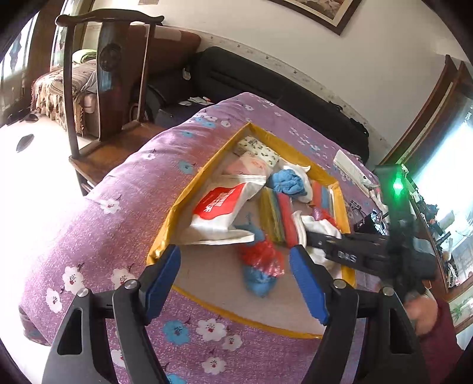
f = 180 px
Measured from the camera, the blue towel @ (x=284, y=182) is 26.1 centimetres away.
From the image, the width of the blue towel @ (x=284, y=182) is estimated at 5.5 centimetres.
